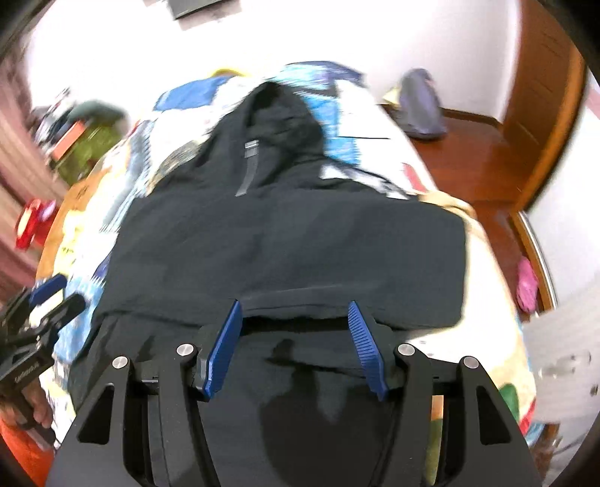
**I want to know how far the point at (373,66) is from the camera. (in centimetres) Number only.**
102.7

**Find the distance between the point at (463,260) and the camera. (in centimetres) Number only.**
21.9

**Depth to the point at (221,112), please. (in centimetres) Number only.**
54.8

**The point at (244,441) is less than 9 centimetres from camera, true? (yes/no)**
No

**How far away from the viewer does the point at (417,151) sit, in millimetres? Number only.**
1069

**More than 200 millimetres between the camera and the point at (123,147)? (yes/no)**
Yes

